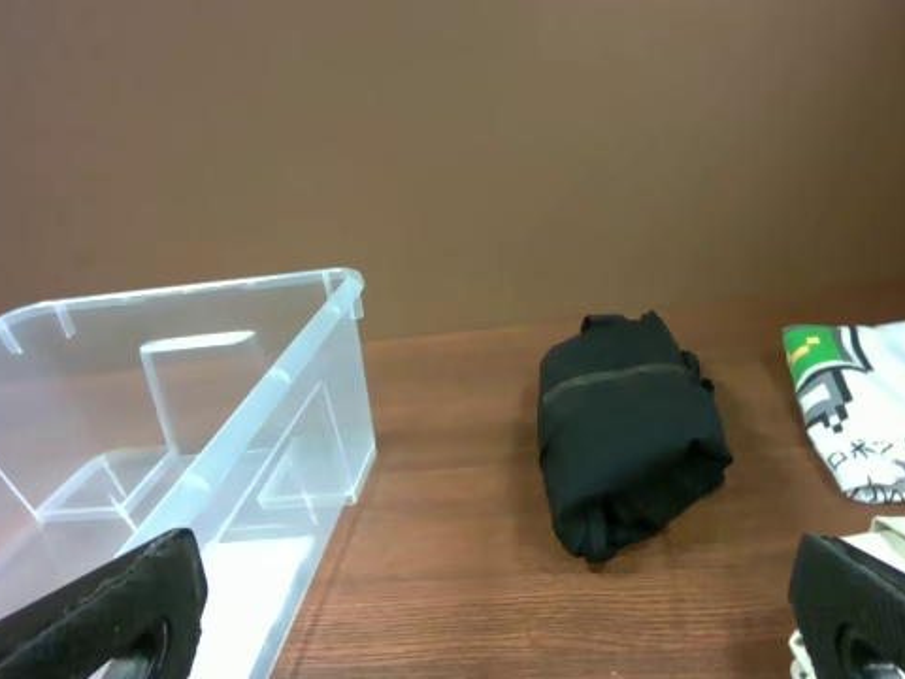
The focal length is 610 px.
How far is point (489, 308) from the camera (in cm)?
63.2
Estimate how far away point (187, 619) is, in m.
0.089
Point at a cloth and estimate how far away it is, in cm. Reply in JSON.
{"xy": [634, 449], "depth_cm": 32.0}
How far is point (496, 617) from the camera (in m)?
0.310
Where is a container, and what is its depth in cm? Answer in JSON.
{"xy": [155, 412], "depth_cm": 47.6}
